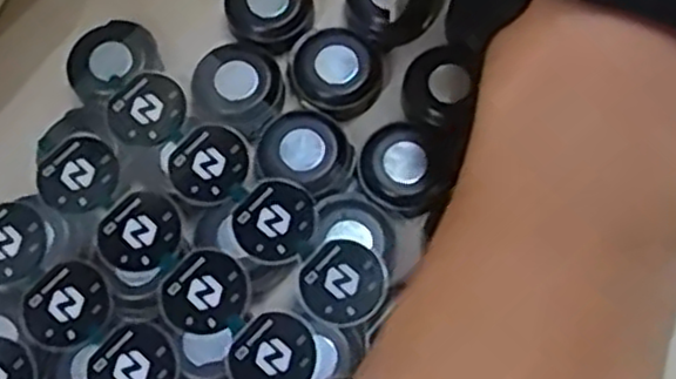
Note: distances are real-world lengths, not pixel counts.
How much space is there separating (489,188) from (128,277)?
0.394 ft

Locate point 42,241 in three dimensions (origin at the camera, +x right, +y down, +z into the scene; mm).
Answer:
(-88, 15, 242)

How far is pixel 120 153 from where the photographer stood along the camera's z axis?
25.1 centimetres

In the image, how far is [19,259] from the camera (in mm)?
240

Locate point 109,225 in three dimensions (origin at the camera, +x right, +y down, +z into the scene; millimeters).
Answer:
(-68, 11, 243)

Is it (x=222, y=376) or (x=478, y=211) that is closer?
(x=478, y=211)

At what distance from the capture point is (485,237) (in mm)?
162

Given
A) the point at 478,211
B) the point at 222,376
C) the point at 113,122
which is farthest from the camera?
the point at 113,122

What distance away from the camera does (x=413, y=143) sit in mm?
251

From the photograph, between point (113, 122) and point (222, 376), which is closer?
point (222, 376)

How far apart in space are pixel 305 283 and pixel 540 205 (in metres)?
0.096

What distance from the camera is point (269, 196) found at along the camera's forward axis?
24.5 centimetres

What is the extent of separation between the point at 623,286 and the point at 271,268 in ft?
0.368

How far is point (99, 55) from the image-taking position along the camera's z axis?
0.261 m

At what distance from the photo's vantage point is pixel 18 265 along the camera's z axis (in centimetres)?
24.0

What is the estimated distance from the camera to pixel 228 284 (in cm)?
23.7

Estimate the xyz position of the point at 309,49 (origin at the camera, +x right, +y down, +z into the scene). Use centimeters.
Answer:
(-0.9, -4.5, 26.2)

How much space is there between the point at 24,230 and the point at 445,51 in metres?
0.141

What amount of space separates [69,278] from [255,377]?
0.062m

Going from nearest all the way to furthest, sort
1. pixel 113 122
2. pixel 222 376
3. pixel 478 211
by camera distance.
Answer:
pixel 478 211 → pixel 222 376 → pixel 113 122

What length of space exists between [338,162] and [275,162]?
2.0 centimetres

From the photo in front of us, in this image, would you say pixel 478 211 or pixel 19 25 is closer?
pixel 478 211

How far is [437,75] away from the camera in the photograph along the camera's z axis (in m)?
0.259
